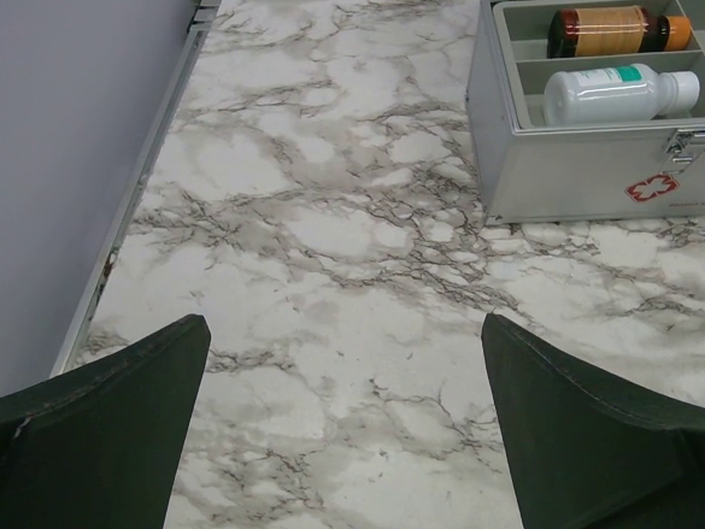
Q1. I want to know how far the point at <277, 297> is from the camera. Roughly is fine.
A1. 41 cm

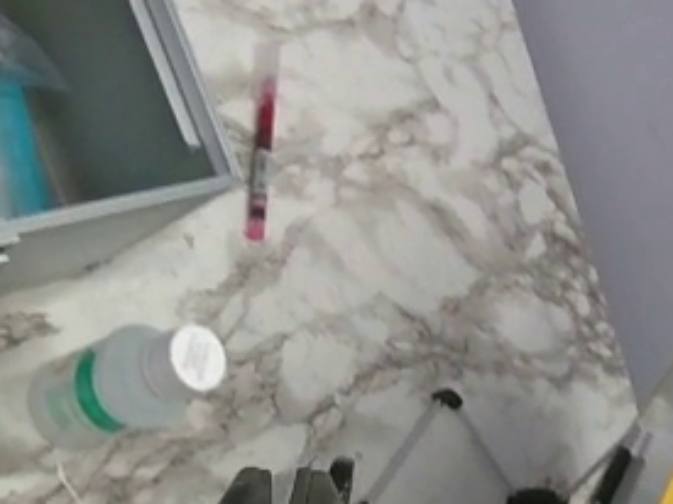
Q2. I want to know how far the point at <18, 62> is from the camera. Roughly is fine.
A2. 44 cm

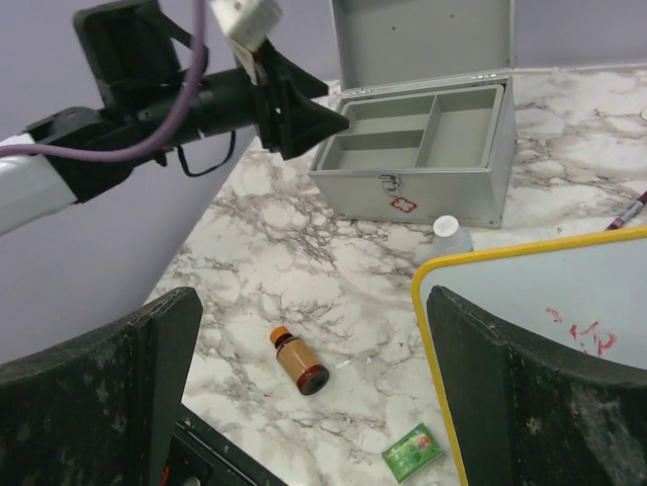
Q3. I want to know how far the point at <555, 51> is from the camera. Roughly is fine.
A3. 62 cm

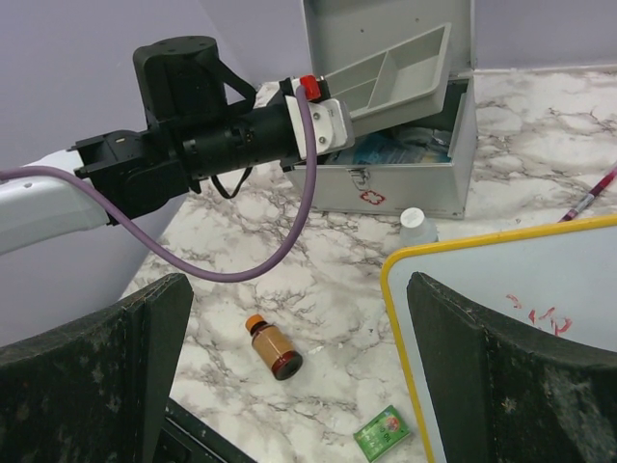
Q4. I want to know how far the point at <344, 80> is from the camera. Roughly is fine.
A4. 56 cm

